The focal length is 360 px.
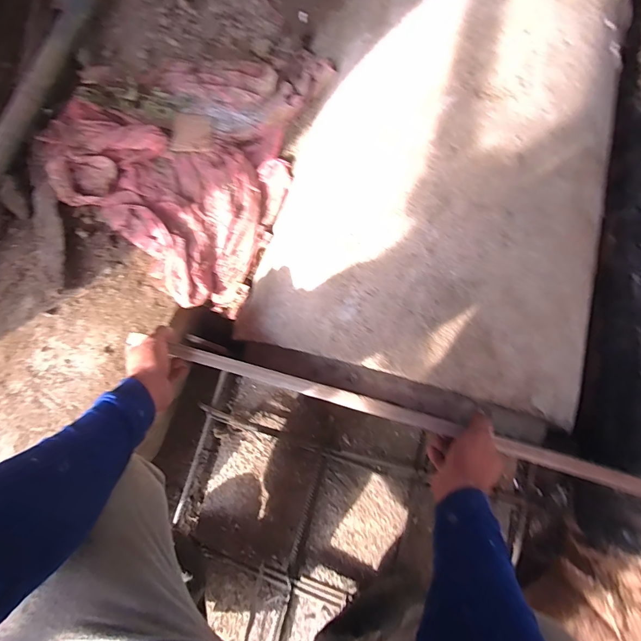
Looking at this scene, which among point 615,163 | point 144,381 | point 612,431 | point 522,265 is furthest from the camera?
point 615,163

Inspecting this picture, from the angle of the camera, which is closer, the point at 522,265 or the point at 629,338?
the point at 522,265

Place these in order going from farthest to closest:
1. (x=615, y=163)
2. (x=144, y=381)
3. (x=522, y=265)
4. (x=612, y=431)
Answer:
(x=615, y=163) → (x=612, y=431) → (x=522, y=265) → (x=144, y=381)

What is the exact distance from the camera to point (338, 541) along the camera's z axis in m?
0.744

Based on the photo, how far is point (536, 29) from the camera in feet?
2.023

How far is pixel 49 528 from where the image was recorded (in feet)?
1.113

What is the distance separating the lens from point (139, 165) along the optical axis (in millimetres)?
733

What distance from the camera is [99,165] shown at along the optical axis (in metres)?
0.716

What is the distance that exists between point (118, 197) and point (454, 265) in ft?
2.159

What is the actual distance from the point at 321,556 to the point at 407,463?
25.4 centimetres

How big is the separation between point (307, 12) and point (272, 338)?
79.3 cm

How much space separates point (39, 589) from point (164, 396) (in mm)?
231

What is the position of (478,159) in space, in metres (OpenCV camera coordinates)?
(0.250, -0.256, 0.569)

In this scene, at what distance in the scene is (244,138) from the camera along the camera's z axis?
0.766 m

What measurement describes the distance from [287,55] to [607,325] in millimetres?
902

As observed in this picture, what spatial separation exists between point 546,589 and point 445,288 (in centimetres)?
55.2

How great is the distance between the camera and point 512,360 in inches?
20.70

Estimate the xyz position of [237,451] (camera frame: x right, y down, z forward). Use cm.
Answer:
(-18.2, 28.5, 78.7)

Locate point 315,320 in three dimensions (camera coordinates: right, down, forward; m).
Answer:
(-0.009, 0.000, 0.566)

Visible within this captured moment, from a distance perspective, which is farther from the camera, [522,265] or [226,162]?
[226,162]

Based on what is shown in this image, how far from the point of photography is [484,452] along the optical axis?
1.471 feet

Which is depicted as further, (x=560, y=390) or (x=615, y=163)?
(x=615, y=163)

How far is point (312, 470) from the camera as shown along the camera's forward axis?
75.9cm
